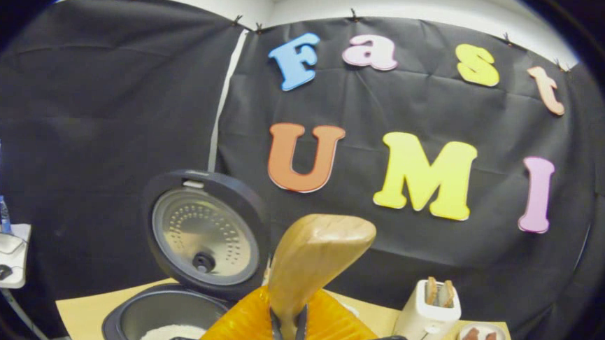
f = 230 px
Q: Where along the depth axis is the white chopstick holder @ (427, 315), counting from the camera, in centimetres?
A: 33.9cm
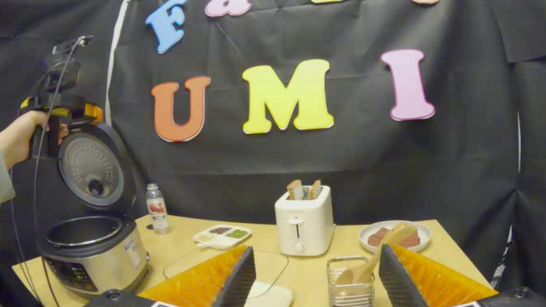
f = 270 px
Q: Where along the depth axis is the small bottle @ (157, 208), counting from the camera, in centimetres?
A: 83.7cm
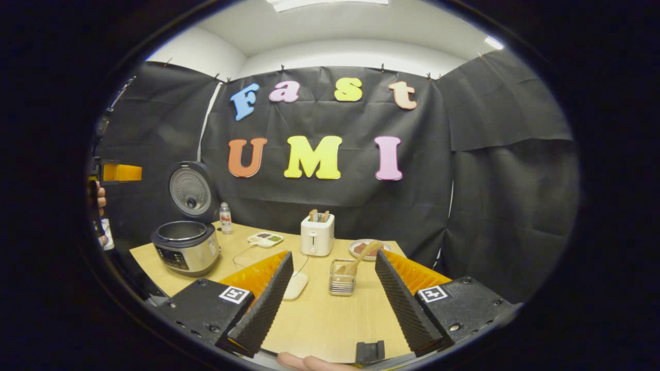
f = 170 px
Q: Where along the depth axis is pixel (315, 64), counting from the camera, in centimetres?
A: 104.6cm
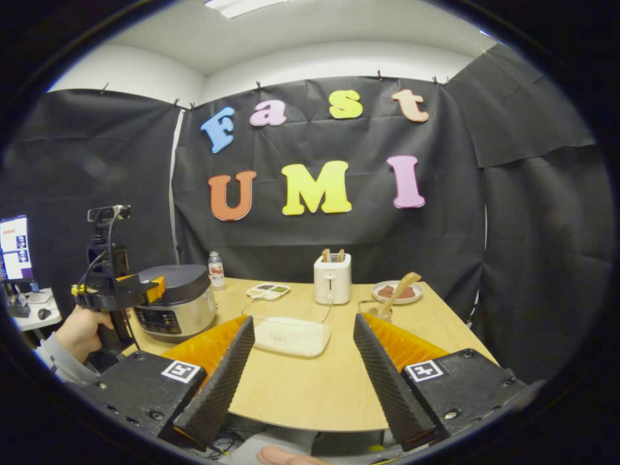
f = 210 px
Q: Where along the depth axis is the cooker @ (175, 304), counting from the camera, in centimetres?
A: 40.9cm
